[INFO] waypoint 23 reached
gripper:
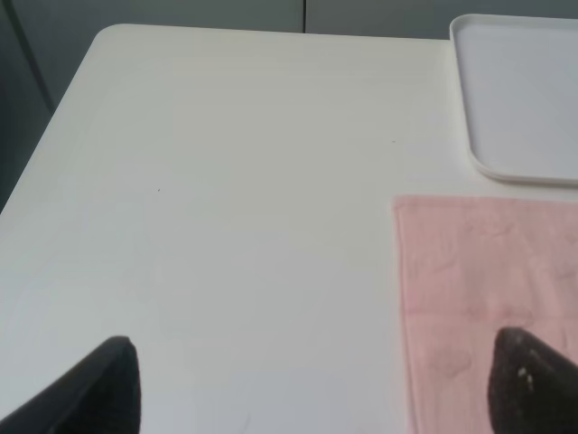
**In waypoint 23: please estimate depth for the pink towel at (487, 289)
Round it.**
38 centimeters

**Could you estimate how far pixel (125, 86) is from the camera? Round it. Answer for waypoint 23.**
52 centimeters

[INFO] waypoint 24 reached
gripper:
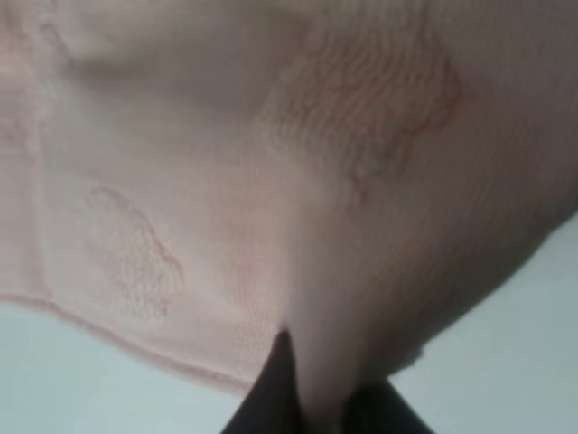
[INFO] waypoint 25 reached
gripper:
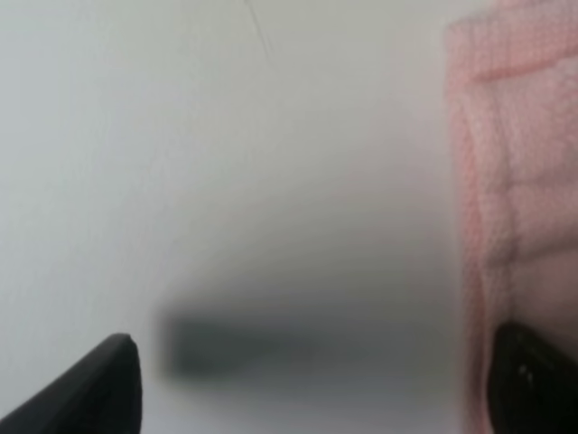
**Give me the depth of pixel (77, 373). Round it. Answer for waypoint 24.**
18 centimeters

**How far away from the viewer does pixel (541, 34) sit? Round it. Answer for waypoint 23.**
57 centimeters

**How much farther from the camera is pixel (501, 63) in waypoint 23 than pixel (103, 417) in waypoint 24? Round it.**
36 centimeters

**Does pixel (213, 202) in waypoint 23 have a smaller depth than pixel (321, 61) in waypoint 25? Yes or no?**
no

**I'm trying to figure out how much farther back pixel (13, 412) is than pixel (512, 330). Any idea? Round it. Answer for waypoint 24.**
5 centimeters

